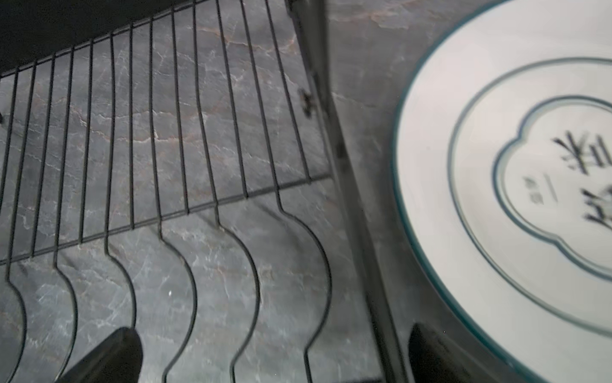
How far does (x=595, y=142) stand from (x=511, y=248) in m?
0.068

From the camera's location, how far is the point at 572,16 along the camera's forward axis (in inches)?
6.65

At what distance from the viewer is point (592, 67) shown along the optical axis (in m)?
0.170

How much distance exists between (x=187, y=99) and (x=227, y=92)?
1.24 inches

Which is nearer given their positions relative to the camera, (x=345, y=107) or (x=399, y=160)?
(x=399, y=160)

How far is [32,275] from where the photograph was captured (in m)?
0.182

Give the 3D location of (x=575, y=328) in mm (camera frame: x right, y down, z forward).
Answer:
(114, 54, 139)

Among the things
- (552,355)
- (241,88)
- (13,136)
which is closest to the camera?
(552,355)

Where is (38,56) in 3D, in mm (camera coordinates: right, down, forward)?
(-244, -115, 230)

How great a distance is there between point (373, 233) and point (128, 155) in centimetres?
17.4

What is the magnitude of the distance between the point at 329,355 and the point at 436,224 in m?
0.080

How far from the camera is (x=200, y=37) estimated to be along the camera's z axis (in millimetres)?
214

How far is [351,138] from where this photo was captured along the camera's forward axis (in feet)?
0.589

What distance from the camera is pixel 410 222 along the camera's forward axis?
14.1 cm

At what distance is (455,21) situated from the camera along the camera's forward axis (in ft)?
0.638

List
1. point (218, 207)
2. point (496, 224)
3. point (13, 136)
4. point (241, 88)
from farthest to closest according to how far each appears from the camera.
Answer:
point (13, 136)
point (241, 88)
point (218, 207)
point (496, 224)

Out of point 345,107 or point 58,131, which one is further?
point 58,131

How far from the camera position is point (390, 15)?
20.1 cm

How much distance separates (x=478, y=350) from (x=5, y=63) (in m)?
0.404

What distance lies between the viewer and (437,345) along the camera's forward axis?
8.8cm

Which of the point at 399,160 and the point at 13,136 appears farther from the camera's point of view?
the point at 13,136

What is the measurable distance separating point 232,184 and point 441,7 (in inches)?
7.01

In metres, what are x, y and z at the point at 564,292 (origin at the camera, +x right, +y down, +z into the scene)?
(0.115, 0.042, 0.145)
